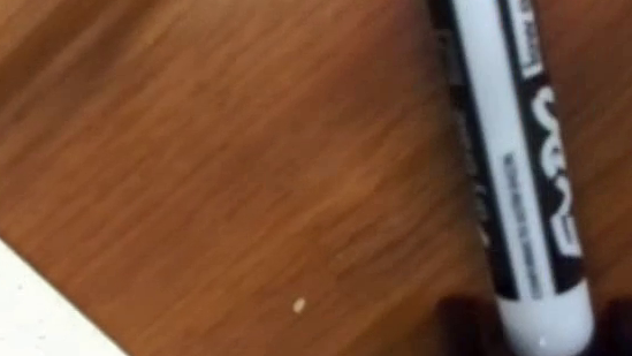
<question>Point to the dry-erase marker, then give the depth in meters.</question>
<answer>(496, 120), 0.137 m</answer>
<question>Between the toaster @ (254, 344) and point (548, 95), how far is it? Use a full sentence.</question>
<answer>No toaster in view, so I can't say.</answer>
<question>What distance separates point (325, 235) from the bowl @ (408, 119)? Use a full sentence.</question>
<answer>I can't find the bowl in this picture.</answer>
